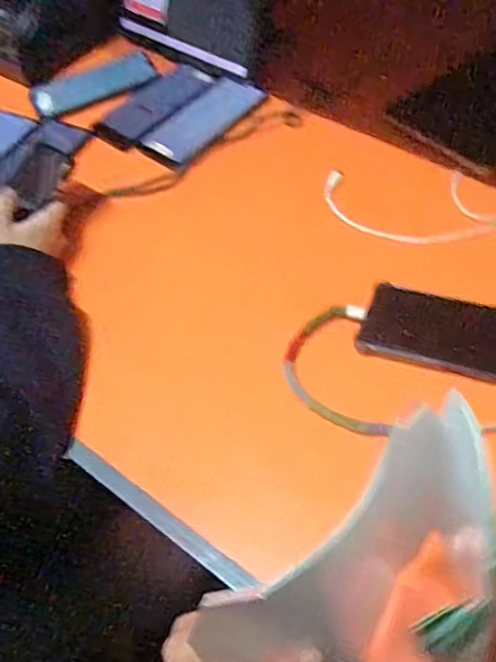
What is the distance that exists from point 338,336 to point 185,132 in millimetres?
380

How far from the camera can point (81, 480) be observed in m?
0.54

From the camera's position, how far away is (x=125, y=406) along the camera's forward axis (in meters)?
0.72

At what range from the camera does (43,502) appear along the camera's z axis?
52.6 cm

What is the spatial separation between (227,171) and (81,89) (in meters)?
0.29

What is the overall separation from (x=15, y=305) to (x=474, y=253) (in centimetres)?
46.2

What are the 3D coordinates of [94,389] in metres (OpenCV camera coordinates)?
(-0.161, 0.067, 0.694)

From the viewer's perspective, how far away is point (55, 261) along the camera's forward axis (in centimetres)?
68.2

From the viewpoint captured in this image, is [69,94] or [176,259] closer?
[176,259]

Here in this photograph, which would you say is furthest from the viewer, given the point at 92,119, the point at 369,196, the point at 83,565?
the point at 92,119

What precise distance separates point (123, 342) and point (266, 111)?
33.8 centimetres

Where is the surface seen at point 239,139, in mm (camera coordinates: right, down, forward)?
(-3, -230, 780)

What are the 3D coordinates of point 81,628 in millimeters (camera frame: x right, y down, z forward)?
(-137, 251, 517)

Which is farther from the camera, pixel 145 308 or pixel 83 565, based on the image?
pixel 145 308

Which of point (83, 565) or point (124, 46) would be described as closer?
point (83, 565)

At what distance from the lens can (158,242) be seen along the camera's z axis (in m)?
0.71

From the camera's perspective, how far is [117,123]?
0.82 meters

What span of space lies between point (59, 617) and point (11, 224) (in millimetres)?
373

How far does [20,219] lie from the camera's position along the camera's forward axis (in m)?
0.69

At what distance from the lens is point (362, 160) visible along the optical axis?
0.72 m

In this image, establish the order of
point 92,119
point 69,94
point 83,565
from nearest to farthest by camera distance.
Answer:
point 83,565 → point 92,119 → point 69,94

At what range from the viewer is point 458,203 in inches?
25.44

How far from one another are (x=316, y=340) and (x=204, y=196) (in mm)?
255
